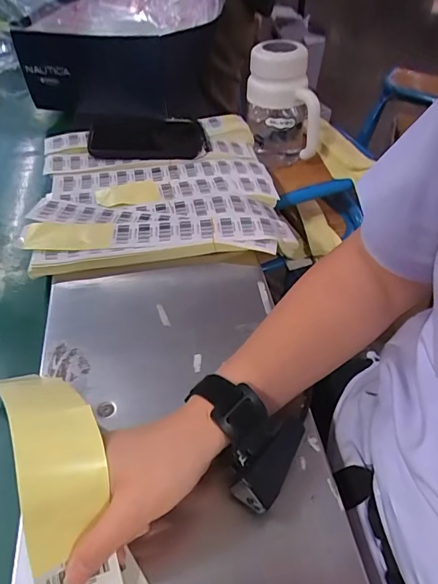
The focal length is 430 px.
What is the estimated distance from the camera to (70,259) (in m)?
0.493

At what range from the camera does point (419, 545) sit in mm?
271

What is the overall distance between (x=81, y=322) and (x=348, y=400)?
0.931ft

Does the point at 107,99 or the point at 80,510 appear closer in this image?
the point at 80,510

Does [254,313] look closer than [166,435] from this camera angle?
No

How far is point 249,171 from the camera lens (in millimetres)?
636

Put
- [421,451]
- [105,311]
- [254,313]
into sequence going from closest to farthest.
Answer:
[421,451], [105,311], [254,313]

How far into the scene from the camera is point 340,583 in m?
0.320

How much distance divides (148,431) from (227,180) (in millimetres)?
409

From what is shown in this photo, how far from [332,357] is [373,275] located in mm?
77

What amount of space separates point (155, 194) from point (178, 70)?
0.315 m

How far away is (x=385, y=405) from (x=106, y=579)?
0.797 feet

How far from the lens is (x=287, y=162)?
30.92 inches

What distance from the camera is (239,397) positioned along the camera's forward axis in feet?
1.000

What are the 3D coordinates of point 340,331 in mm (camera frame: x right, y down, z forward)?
(97, 32, 343)

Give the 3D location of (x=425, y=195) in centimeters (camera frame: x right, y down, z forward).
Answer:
(14.4, -6.7, 29.8)

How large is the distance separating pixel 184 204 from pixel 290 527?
0.394 meters

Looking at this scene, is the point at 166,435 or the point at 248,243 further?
the point at 248,243

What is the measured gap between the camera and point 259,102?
0.673 metres

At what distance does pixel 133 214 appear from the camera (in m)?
0.553

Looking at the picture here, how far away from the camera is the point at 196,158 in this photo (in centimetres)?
64.5

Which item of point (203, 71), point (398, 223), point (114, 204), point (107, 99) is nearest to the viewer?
point (398, 223)

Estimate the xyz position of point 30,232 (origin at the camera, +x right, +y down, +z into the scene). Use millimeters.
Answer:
(-226, -71, 513)
